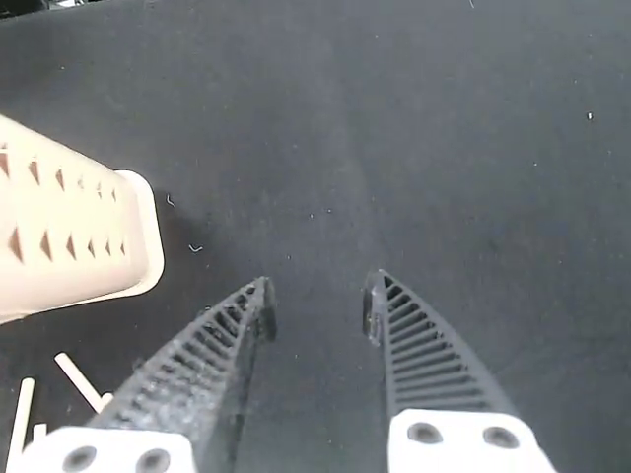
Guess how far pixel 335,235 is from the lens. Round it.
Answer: 26 centimeters.
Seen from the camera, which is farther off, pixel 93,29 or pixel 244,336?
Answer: Pixel 93,29.
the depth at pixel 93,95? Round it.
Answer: 30 centimeters.
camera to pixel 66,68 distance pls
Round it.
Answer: 30 centimeters.
